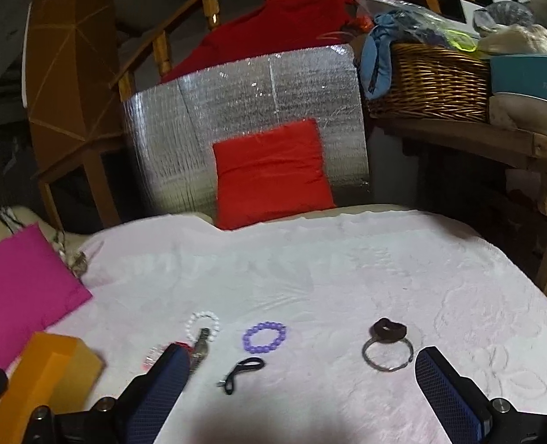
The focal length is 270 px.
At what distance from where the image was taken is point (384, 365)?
0.261m

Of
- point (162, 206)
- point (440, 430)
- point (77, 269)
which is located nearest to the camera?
point (440, 430)

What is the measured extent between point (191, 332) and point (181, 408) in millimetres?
139

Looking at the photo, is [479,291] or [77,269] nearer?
[479,291]

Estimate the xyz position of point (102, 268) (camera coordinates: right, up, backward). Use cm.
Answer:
(-52.9, -11.8, -70.6)

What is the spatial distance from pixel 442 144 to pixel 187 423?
763mm

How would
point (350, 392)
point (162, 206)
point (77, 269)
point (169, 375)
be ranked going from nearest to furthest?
point (169, 375) < point (350, 392) < point (77, 269) < point (162, 206)

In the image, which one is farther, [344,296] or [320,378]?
[344,296]

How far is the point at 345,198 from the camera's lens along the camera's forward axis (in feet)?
3.710

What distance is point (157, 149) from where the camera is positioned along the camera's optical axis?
1.106 metres

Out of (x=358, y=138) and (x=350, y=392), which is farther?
(x=358, y=138)

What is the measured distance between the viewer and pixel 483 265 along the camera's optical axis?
1.243 feet

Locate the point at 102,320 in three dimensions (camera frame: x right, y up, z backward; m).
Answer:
(-0.375, -0.191, -0.474)

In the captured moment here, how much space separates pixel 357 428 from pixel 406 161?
109.4 cm

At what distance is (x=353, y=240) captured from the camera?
0.563 meters

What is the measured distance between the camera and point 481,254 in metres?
0.408

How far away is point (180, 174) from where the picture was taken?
3.773 ft

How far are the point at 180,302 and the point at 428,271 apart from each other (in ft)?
1.484

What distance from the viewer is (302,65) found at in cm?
93.5

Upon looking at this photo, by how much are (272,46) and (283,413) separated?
44.42 inches

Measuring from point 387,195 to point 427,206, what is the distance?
0.190m

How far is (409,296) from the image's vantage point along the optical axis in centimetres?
35.9

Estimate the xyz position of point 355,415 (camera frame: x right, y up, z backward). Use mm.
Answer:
(79, -190, -210)
